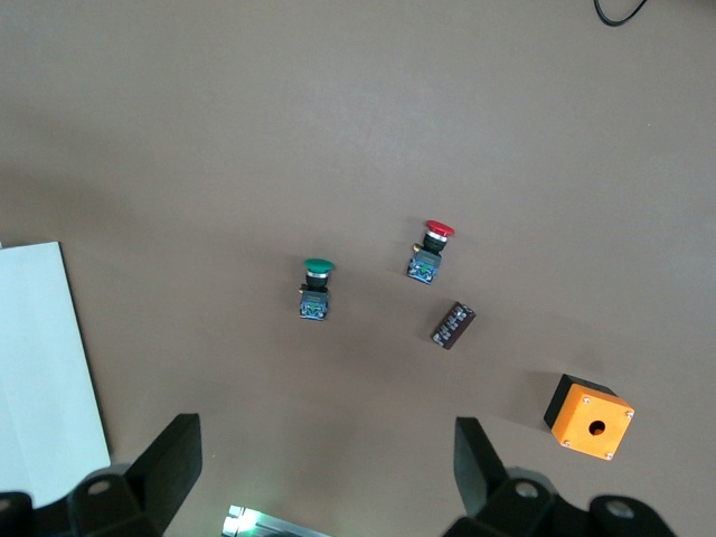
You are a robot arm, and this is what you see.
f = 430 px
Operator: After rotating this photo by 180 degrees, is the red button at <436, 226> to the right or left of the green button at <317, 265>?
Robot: Left.
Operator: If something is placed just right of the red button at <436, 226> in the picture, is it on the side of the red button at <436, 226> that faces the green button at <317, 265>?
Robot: No.
